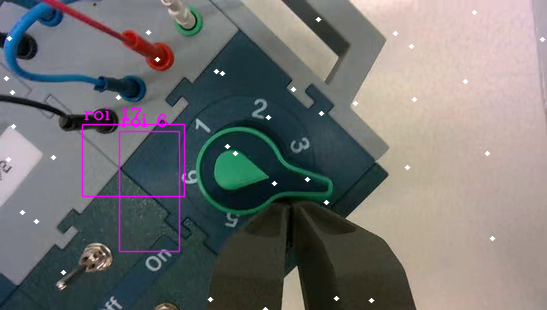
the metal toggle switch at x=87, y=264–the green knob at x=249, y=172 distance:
0.112 meters
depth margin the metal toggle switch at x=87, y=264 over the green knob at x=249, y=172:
0.027 meters
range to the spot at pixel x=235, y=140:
0.128 meters
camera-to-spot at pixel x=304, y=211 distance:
0.110 meters
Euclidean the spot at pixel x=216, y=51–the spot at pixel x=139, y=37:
0.036 meters
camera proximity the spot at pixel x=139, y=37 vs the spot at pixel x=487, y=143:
The spot at pixel x=139, y=37
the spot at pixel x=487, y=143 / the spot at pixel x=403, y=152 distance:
0.070 meters
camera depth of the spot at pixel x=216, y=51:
0.140 meters
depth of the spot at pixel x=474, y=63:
0.220 meters
